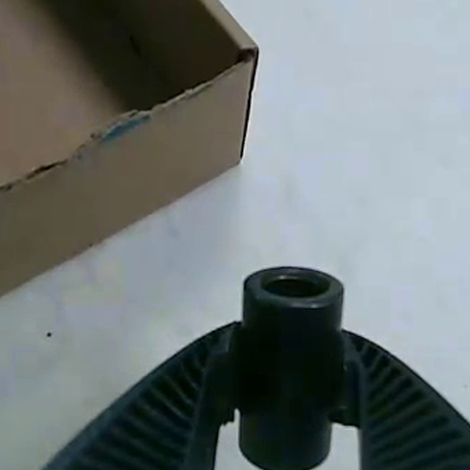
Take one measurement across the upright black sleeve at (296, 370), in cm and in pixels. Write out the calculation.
Physical size ≈ 2.1 cm
Opposite edges: (239, 370), (344, 370)
Size in the image = 344 - 239 = 105 px
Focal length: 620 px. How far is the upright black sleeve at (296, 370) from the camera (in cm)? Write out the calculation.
Distance = focal length · physical size / size in the image = 620 · 2.1 / 105 = 12.4 cm
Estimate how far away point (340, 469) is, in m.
0.175
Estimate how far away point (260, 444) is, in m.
0.127
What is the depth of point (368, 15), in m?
0.244
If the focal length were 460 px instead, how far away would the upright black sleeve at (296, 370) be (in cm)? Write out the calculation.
Distance = focal length · physical size / size in the image = 460 · 2.1 / 105 = 9.2 cm
